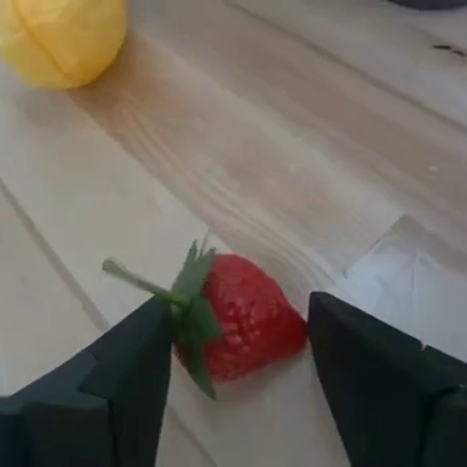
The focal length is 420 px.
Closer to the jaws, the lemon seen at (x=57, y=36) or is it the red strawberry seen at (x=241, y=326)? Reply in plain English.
The red strawberry sits closer.

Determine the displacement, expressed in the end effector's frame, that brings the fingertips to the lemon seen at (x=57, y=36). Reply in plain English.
It's 6.2 cm left, 7.0 cm up and 6.9 cm forward in the gripper's frame.

